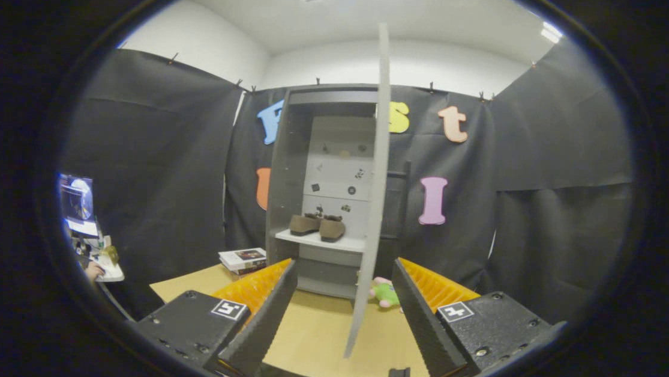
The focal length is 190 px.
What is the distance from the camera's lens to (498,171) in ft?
2.830

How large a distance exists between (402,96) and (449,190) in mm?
760

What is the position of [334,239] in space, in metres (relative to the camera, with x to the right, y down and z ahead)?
(-0.001, 0.217, 0.688)

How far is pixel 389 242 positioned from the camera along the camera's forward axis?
1.056 meters

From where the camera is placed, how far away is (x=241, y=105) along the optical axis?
1.258 metres

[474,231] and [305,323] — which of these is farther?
[474,231]

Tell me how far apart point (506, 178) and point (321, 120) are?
1.130 m

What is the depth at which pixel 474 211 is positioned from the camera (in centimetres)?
92.2

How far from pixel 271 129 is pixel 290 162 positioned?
62.2 cm

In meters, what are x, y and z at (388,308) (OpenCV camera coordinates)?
(0.215, 0.578, 0.637)

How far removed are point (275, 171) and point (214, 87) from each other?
1.103 meters

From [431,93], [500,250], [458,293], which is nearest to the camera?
[458,293]

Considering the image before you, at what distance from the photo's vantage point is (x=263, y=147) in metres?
1.228

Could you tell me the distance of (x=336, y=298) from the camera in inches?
28.63

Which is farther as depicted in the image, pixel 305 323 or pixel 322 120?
pixel 322 120

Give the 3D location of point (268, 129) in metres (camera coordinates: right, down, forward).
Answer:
(-0.455, -0.456, 1.224)

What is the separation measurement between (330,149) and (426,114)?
27.75 inches

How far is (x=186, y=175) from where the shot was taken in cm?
96.6

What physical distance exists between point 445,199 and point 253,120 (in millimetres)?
1445

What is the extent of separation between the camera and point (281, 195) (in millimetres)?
729

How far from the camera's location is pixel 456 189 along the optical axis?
3.174 feet

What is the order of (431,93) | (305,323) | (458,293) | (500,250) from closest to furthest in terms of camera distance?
(458,293)
(305,323)
(500,250)
(431,93)

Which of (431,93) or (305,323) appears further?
(431,93)
